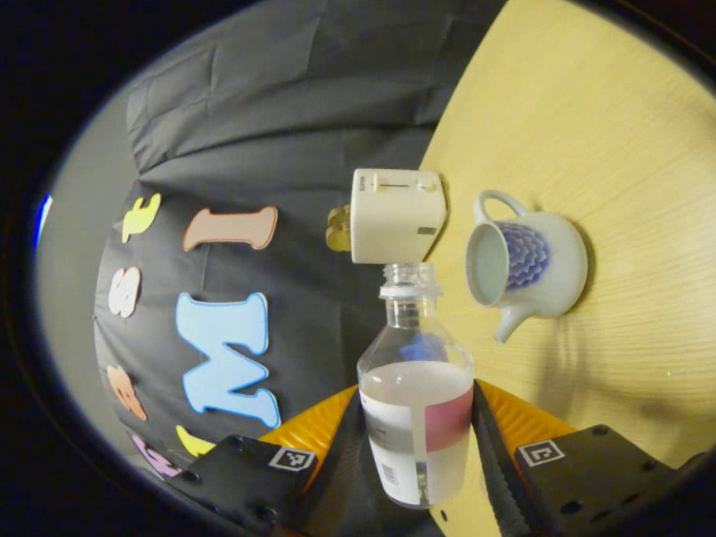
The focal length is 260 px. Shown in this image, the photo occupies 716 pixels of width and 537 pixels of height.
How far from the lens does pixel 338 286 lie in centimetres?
59.3

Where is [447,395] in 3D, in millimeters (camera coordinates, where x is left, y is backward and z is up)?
(-36, -91, -63)

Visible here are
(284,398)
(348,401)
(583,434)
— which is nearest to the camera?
(583,434)

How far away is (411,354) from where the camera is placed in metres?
0.104

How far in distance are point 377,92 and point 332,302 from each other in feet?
2.026

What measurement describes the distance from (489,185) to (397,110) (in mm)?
477

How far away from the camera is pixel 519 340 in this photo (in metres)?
0.181

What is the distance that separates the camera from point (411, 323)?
0.114 meters

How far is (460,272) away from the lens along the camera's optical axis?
0.332 m

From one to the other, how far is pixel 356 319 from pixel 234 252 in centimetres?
39.2

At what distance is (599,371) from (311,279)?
0.577 m

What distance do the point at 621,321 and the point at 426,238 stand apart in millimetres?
367

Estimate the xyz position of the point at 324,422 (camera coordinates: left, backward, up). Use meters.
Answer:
(0.019, -0.096, -0.079)

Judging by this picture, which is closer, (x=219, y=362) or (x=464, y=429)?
(x=464, y=429)

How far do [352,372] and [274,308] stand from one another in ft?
0.810

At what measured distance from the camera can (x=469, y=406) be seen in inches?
3.82

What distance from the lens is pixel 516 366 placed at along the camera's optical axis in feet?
0.585

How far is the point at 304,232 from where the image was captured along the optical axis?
64.7cm

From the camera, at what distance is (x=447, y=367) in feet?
0.322

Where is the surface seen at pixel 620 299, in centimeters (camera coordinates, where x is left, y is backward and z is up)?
(-14.0, -8.0, -1.8)

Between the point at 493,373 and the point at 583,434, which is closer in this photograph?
the point at 583,434

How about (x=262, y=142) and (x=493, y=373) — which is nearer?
(x=493, y=373)

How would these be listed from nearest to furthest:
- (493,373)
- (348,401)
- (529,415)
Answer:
(529,415)
(348,401)
(493,373)
